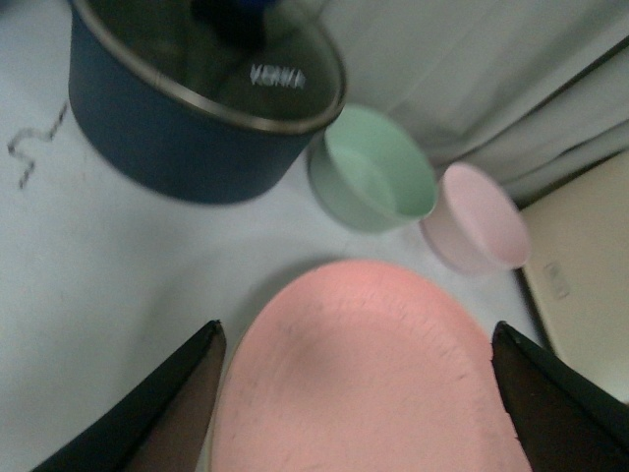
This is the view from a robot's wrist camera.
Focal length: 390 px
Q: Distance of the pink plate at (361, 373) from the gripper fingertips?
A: 166 mm
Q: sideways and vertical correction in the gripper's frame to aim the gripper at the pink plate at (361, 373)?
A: right: 22 mm, down: 131 mm
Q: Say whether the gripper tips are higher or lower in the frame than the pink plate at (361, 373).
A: higher
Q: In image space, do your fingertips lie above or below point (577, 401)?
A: above
